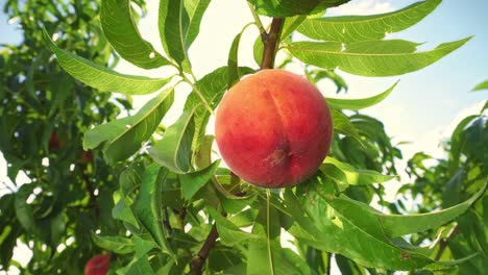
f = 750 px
**Give me the range from the camera to the green leaf @ 371,56.
A) 25.2 centimetres B) 48.8 centimetres**
B

**How far do you reckon the tree branch @ 271,43 is from the surface at 298,8?
A) 6.0 centimetres B) 11.2 centimetres**
A

**How far into the scene is the tree branch @ 271,43, counting from the camera?
A) 46.7 centimetres B) 102.3 centimetres**
A

**Tell me if the surface at 314,115 is beyond 61 centimetres from the camera.
A) Yes B) No**
B

**What's the camera depth reading for the surface at 298,8?
A) 108.9 centimetres B) 66.8 centimetres C) 177.6 centimetres D) 41.0 centimetres**
D

